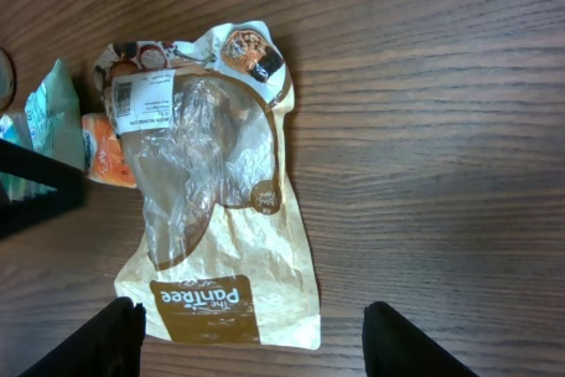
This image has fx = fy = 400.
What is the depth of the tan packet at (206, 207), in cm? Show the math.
Actual span ~ 20.9 cm
Endpoints: (187, 42), (223, 343)
Span in pixels = sqrt((223 - 187)**2 + (343 - 42)**2) = 303 px
Distance = focal length * actual span / span in pixels = 400 * 20.9 / 303 = 27.6 cm
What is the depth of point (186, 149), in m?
0.263
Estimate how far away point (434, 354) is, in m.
0.067
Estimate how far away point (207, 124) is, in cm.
25.8
